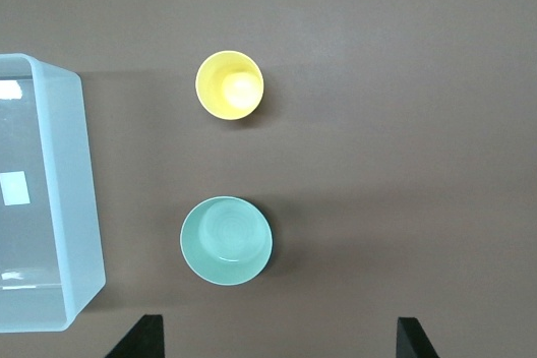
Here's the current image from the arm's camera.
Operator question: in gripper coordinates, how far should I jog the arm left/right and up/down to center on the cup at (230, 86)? left by 3.7 in, then up by 5.8 in
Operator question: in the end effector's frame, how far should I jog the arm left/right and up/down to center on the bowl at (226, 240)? left by 4.2 in, then down by 2.6 in
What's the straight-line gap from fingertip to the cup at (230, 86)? 16.3 in
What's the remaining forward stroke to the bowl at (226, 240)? 15.4 in
